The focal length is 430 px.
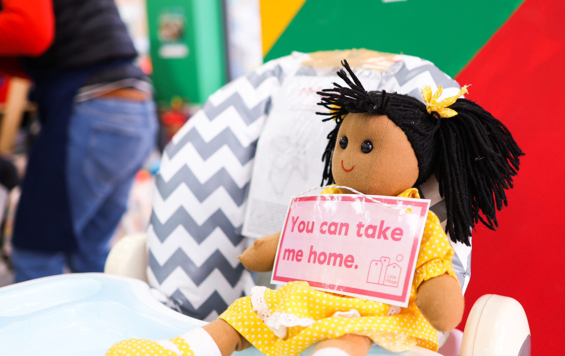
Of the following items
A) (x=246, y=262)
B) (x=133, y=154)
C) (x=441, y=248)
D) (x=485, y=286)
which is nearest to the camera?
(x=441, y=248)

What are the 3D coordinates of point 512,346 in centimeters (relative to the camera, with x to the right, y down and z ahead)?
(23, 17, 44)

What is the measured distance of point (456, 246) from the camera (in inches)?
19.8

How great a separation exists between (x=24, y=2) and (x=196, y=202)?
0.60 meters

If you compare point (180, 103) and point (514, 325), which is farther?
point (180, 103)

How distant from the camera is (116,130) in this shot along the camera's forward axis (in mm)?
1055

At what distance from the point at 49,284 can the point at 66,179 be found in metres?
0.43

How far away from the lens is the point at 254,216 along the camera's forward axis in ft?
2.28

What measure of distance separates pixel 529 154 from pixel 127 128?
866mm

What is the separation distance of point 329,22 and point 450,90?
0.38 metres

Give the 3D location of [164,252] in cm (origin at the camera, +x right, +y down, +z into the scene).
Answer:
(-19, 12, 70)

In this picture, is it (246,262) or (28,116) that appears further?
(28,116)

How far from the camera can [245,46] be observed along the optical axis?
2.63 metres

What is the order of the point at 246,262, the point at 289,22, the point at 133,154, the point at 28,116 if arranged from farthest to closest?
the point at 28,116 > the point at 133,154 > the point at 289,22 > the point at 246,262

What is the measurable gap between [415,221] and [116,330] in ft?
1.41

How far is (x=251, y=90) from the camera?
29.0 inches

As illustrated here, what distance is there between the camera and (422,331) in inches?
17.9

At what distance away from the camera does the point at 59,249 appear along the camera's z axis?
1.07 metres

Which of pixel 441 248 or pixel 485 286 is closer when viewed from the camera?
pixel 441 248

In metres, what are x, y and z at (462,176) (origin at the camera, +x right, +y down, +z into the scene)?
(0.20, 0.00, 0.48)

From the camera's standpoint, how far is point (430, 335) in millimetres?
465

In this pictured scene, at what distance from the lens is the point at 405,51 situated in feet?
2.46

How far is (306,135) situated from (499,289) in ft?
1.27
